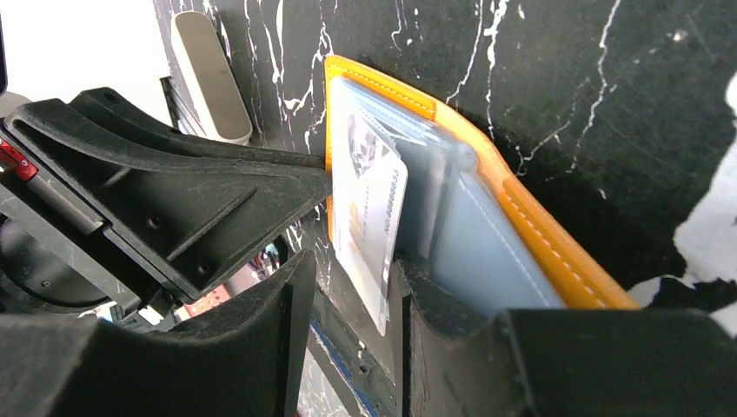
The spot at (307, 327) vs the spot at (403, 395): is the first one farther from the camera? Reply YES or NO.
YES
Give me the range from the camera to the spot at (102, 385). Answer in inches. Number only.
1.4
Which is closer to where the photo was taken from, the spot at (274, 330) or the spot at (320, 36)?
spot at (274, 330)
Calculate the distance from the spot at (194, 197) to the spot at (669, 114). Answer in inches. Number only.
6.3
Is the spot at (669, 114) more remote from the camera than the spot at (194, 197)? Reply YES or NO.
NO
How far are the spot at (403, 395) and the spot at (274, 330) from each other in inches? Number only.
1.6
